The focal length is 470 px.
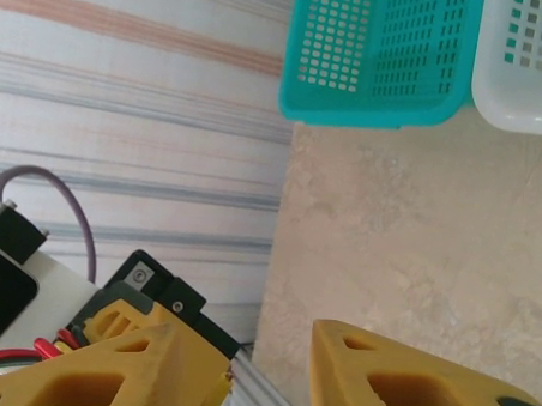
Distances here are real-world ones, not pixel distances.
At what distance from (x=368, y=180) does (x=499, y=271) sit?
0.627ft

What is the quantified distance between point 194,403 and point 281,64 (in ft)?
2.27

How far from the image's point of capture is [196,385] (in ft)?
0.49

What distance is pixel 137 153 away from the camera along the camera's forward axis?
2.241ft

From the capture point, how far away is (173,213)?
2.395 feet

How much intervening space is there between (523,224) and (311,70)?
0.29m

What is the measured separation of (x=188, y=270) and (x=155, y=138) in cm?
22.0

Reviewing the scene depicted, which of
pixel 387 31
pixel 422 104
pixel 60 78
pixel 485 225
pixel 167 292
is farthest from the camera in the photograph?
pixel 60 78

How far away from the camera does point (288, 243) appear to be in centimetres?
71.4

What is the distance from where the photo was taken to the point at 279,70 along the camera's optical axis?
0.77 m

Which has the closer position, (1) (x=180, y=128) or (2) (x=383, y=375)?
(2) (x=383, y=375)

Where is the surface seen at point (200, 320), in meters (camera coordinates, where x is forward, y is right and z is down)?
(0.222, -0.033, 0.054)

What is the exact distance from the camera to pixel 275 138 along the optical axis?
2.600 ft

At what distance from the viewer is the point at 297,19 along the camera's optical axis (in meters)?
0.55

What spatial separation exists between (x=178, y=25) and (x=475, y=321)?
0.54m

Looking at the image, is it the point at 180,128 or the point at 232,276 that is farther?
the point at 232,276

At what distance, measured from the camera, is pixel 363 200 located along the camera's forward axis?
1.904 feet

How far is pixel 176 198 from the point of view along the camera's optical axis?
2.385ft

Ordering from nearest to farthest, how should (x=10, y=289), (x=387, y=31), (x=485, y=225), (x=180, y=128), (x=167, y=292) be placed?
1. (x=10, y=289)
2. (x=167, y=292)
3. (x=485, y=225)
4. (x=387, y=31)
5. (x=180, y=128)

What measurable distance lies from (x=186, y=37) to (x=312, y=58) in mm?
224

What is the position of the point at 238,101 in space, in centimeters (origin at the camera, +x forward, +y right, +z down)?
(74.6, -5.3, -16.3)

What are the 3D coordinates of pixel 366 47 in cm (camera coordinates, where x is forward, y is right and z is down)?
(58.2, 11.8, -19.4)

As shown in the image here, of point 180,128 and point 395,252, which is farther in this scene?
point 180,128
